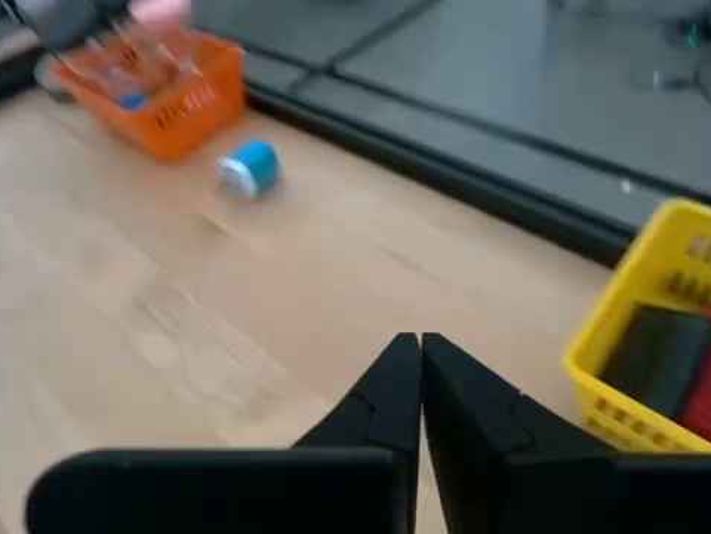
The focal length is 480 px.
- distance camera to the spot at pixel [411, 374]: 82 mm.
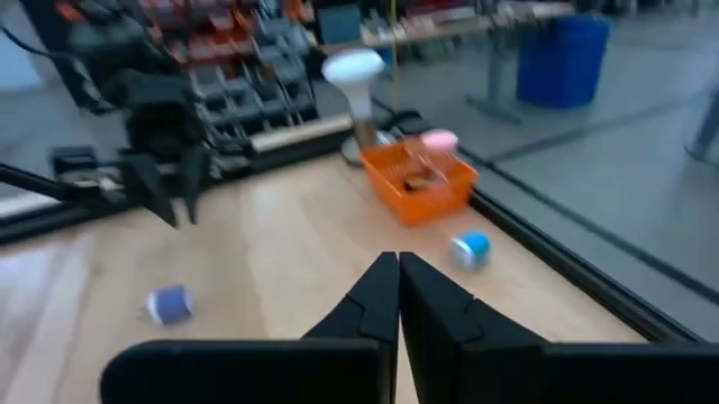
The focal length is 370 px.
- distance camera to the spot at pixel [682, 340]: 290 mm.
